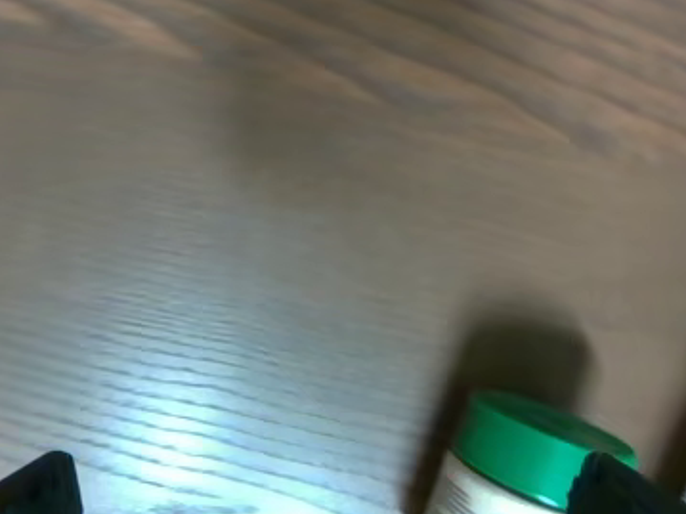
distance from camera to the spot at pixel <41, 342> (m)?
0.254 m
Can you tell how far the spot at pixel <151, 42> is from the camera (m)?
0.250 m
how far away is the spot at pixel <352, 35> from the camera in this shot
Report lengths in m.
0.259 m
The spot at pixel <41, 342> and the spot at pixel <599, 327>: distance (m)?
0.242 m
